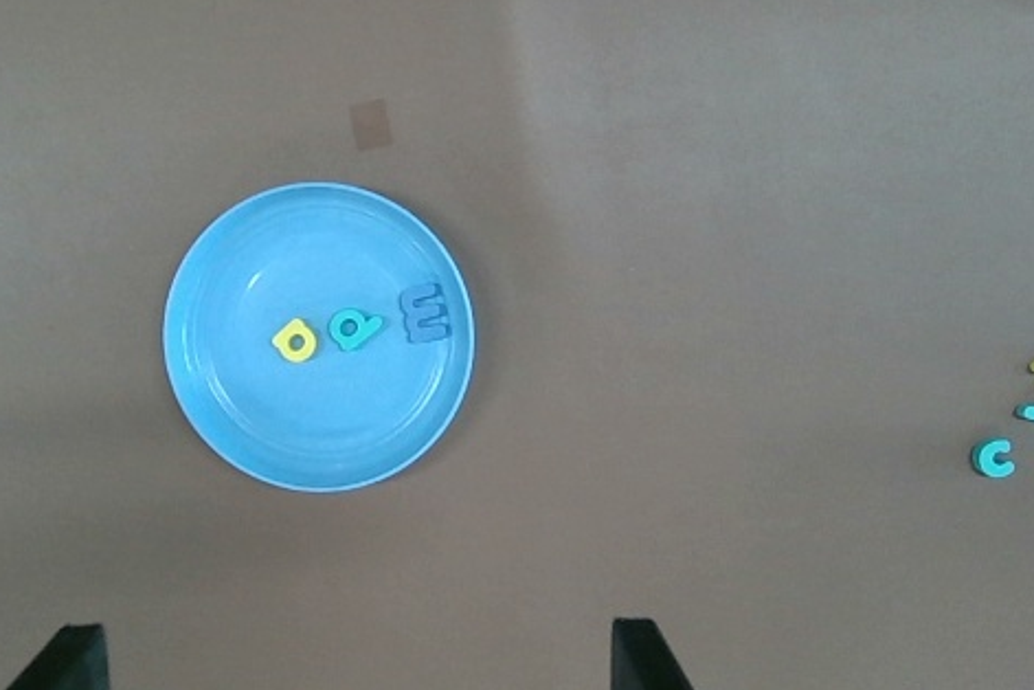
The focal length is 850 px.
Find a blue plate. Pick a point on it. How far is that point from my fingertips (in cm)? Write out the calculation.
Where the fingertips would meet: at (364, 637), depth ≈ 16.4 cm
Blue plate: at (319, 405), depth ≈ 56.4 cm
Ahead = object depth - fingertip depth = 56.4 - 16.4 = 40.0 cm
Right of the fingertips ≈ -5.4 cm
Down from the fingertips ≈ -0.3 cm
Distance = sqrt(ahead^2 + right^2 + down^2) = sqrt(40.0^2 + (-5.4)^2 + (-0.3)^2) = 40.4 cm
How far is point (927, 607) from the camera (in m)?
0.57
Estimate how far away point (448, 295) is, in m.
0.55
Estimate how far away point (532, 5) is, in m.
0.54
